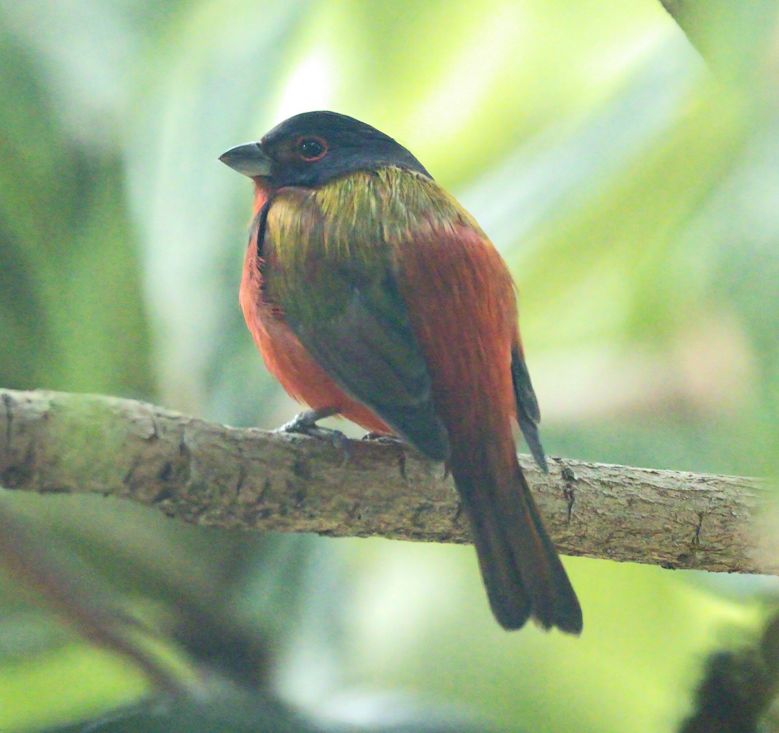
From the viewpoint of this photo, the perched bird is 21.6 centimeters away.
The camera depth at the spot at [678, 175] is 23.8 centimeters.
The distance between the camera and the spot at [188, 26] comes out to 23.8 centimeters.
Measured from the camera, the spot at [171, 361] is 22.7 centimeters away.
